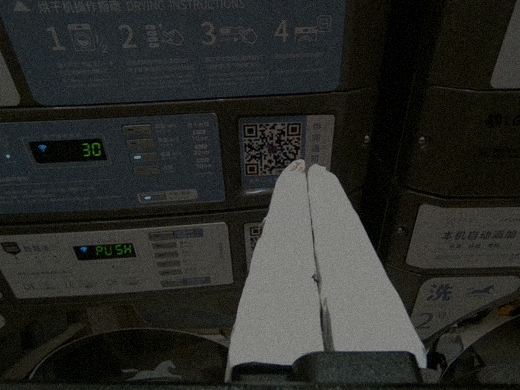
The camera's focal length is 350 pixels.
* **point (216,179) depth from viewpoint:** 39.2 centimetres
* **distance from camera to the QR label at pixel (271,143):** 38.0 centimetres
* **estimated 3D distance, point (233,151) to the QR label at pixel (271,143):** 4.2 centimetres
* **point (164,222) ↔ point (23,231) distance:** 16.6 centimetres
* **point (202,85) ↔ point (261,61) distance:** 6.0 centimetres
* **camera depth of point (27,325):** 51.8 centimetres
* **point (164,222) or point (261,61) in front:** Point (261,61)
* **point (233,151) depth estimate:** 38.0 centimetres
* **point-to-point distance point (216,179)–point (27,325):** 37.2 centimetres
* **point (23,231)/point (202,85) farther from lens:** Point (23,231)
